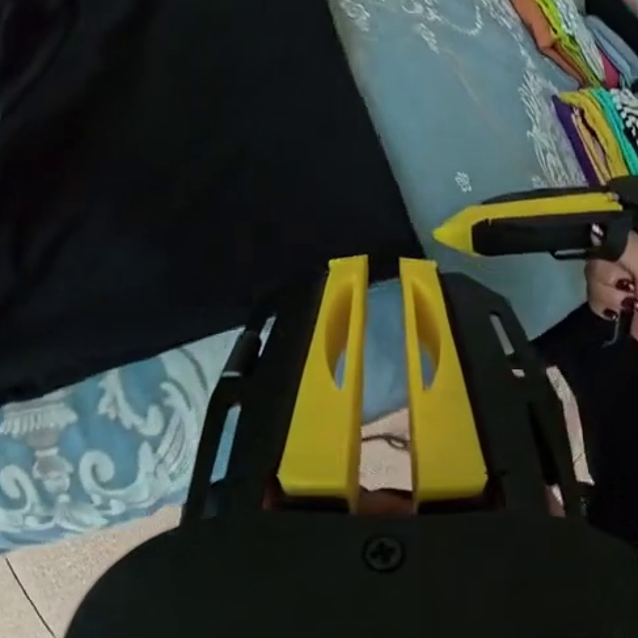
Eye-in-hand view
Prompt: Compare pixel (451, 177) with pixel (92, 489): which one is closer to the camera?
Response: Pixel (92, 489)

Prompt: Let me know the depth of pixel (195, 165). I need it in centimeters.
Response: 21.4 centimetres

Prompt: Which is closer: pixel (322, 578), pixel (537, 68)?
Response: Pixel (322, 578)

